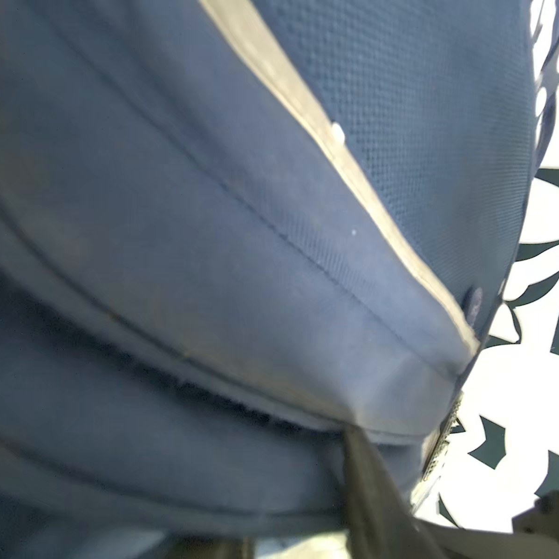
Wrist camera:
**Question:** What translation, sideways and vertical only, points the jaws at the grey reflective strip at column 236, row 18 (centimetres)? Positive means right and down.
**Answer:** (-0.8, -9.8)

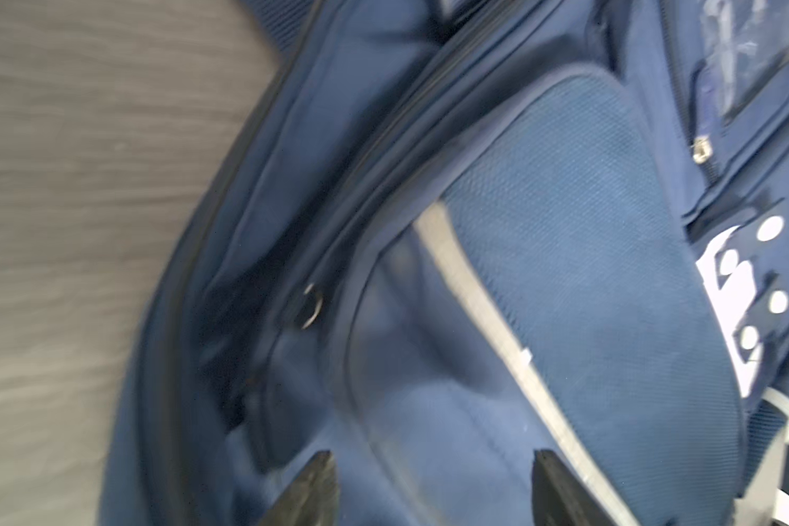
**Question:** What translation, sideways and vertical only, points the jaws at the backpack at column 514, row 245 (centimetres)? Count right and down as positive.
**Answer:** (2.9, -4.4)

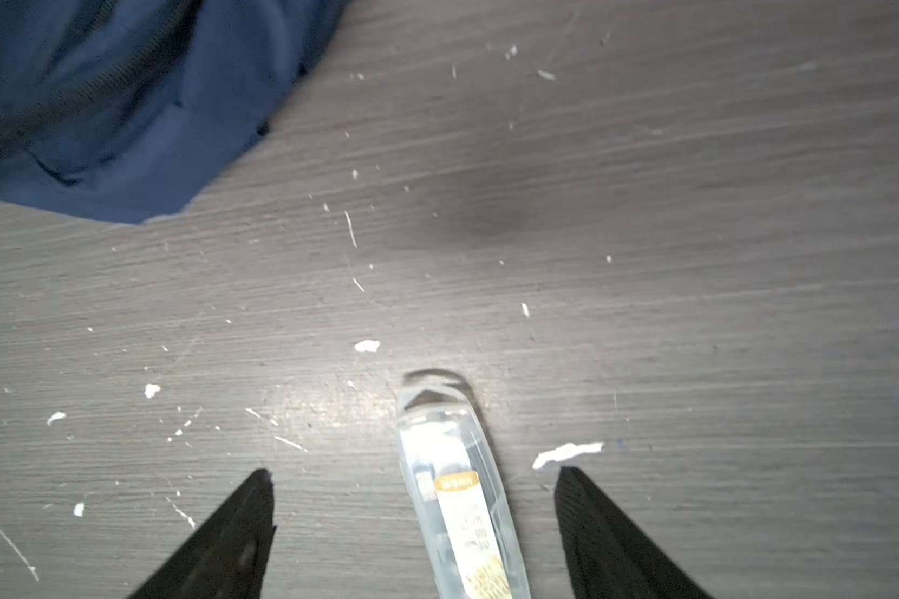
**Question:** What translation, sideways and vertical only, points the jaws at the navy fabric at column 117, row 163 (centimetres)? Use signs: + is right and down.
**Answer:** (-11.9, -6.2)

